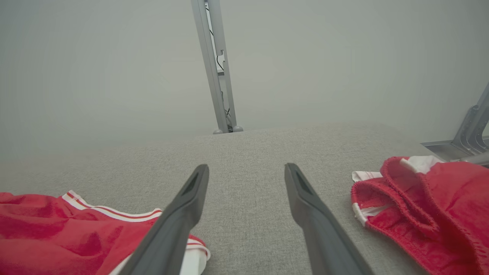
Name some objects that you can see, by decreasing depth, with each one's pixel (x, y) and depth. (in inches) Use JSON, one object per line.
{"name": "grey metal post", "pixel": [215, 11], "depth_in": 21.1}
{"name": "grey metal post", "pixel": [199, 13], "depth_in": 21.0}
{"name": "red garment", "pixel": [437, 211], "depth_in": 6.0}

